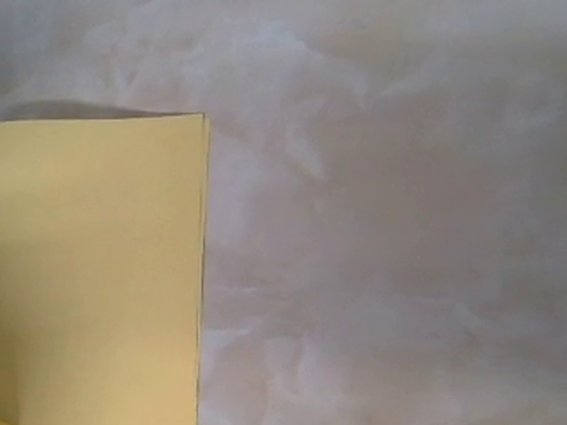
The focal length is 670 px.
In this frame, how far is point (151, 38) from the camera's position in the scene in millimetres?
241

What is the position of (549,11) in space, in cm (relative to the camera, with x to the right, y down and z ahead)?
(6.9, -5.2, 18.5)

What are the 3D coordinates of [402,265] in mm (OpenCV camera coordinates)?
(32, 15, 183)

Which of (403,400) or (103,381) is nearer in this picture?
(403,400)

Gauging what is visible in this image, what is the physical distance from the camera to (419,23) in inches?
7.86

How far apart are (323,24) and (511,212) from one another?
0.271 feet

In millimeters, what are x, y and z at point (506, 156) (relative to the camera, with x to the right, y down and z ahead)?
(58, -14, 179)

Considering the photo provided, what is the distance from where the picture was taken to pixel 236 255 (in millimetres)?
205

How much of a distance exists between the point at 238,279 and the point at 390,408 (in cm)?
6.0

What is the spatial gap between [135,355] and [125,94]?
92 millimetres

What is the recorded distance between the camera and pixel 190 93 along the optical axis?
0.228 metres

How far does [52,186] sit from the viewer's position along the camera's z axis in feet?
0.800

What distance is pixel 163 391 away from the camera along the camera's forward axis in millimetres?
203

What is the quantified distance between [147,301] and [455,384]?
100 mm

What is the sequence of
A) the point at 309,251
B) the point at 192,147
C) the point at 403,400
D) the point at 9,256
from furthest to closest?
the point at 9,256, the point at 192,147, the point at 309,251, the point at 403,400

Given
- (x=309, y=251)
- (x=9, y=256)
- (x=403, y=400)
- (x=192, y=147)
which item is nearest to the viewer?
(x=403, y=400)

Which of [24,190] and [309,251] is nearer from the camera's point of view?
[309,251]

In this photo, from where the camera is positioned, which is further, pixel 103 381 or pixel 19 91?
pixel 19 91

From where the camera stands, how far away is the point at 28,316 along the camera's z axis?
0.234 metres

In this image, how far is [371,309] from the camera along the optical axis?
0.600 ft

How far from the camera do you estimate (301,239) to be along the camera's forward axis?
0.647ft

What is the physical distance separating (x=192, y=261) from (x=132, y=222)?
2.9cm

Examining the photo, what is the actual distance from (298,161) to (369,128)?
23mm
